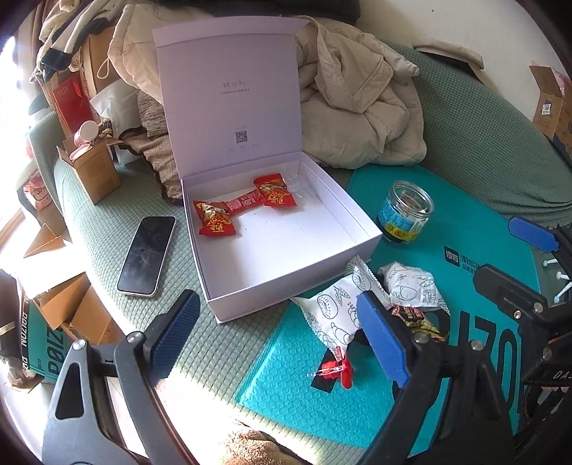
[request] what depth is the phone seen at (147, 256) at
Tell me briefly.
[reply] 279 mm.
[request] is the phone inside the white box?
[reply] no, it's beside it
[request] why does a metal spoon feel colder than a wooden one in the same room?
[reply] metal conducts heat away from your hand faster than wood does.
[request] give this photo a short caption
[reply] open white box with snacks on a couch
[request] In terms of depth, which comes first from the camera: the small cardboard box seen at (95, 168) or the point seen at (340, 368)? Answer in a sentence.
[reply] The point seen at (340, 368) is nearer.
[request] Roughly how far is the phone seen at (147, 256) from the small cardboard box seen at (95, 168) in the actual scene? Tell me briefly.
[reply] Looks like 242 mm.
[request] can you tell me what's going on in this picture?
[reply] a gripper with black and blue fingers is over a green couch holding an open white box with red packets in it, with a phone, a jar, more packets and a teal mat around it.
